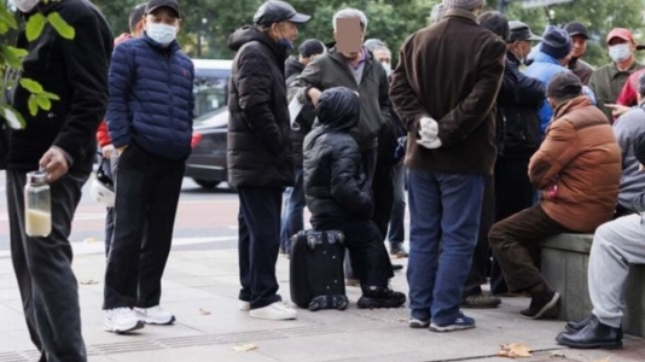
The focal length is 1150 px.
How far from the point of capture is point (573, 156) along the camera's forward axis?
7.18 meters

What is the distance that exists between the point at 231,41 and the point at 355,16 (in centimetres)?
134

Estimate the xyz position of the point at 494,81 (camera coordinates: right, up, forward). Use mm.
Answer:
(1011, 585, 6730)

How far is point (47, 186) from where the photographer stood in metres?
5.03

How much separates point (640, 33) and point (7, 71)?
5189 cm

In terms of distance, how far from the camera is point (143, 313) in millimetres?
6988

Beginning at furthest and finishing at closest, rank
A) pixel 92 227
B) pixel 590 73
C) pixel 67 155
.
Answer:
pixel 92 227 > pixel 590 73 > pixel 67 155

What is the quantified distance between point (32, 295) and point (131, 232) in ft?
4.41

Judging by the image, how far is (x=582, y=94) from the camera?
734 cm

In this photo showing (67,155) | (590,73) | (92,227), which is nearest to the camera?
(67,155)

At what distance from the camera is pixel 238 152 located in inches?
283

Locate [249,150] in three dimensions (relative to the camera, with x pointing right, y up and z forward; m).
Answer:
(-0.45, 0.19, 7.15)

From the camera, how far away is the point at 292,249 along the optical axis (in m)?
7.70

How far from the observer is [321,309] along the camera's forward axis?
25.0 feet

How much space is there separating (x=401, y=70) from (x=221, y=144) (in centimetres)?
1276

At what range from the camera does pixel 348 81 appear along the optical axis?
8.51m

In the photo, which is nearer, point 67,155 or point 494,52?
point 67,155

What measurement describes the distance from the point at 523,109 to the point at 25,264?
3914 millimetres

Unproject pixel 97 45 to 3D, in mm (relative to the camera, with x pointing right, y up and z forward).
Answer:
(-1033, 624, 5301)

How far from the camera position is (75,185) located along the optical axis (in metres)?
5.34

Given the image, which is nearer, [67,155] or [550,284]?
[67,155]

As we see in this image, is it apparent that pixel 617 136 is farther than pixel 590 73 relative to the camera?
No

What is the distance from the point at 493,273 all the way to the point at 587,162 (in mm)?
1381
